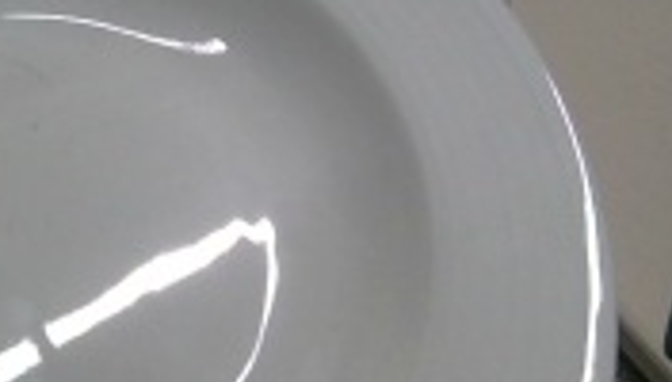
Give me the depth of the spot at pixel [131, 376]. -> 5.9 in
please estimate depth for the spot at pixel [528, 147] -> 6.7 in
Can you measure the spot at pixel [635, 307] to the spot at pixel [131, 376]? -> 4.3 in
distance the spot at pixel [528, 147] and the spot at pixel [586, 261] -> 1.0 in
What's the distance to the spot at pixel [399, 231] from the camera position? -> 6.5 in
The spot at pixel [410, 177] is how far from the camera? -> 6.6 in
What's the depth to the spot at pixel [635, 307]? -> 7.4 in
